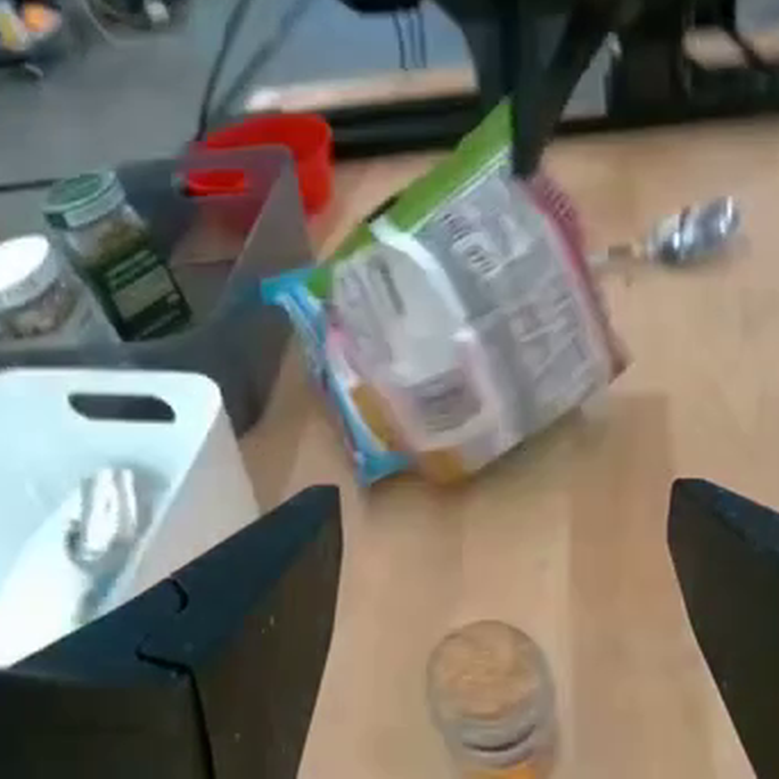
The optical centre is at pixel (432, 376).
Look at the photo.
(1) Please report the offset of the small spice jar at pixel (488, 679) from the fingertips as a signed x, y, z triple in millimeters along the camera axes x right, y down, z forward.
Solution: [7, 73, 114]
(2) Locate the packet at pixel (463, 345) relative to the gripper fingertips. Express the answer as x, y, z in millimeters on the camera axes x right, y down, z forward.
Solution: [2, -31, 177]
